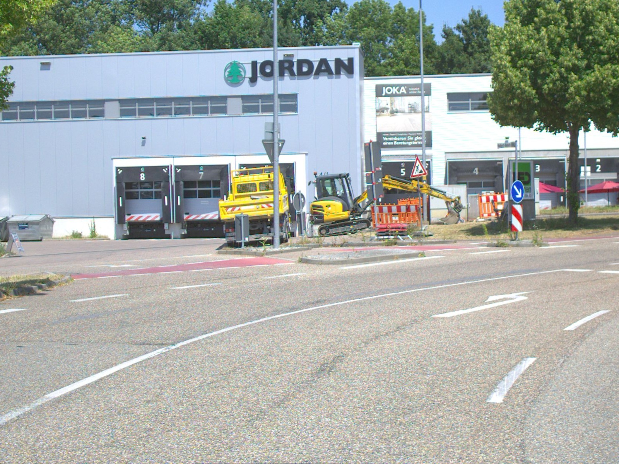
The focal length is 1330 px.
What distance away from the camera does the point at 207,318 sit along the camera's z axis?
17.2m

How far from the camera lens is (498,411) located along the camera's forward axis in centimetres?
962

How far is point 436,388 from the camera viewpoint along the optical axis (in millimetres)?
10845

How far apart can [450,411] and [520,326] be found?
261 inches

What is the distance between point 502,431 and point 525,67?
35978mm

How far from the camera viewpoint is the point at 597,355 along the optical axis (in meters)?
13.2

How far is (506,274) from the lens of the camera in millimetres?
25373

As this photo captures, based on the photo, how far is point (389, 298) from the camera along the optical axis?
20326mm

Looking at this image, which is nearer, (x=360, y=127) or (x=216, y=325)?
(x=216, y=325)

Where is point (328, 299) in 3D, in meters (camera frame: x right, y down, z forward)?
(0.29, 1.01, 20.13)

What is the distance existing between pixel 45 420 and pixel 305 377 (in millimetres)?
2840

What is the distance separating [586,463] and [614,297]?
508 inches

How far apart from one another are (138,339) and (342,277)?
35.3 ft

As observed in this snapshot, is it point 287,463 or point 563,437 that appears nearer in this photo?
point 287,463

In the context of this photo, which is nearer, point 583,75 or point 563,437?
point 563,437

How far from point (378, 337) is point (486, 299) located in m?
5.46

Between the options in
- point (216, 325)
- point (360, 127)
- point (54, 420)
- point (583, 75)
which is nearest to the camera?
point (54, 420)

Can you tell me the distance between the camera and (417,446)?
27.1ft

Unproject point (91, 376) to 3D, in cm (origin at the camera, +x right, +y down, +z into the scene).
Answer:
(-193, 127, 1169)

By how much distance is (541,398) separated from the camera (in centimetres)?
1029

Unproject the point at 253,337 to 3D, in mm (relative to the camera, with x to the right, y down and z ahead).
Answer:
(-620, 1172, 14753)

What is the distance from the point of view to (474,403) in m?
10.0

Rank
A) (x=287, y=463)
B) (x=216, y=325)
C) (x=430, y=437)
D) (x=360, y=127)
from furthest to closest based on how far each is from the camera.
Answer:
(x=360, y=127), (x=216, y=325), (x=430, y=437), (x=287, y=463)
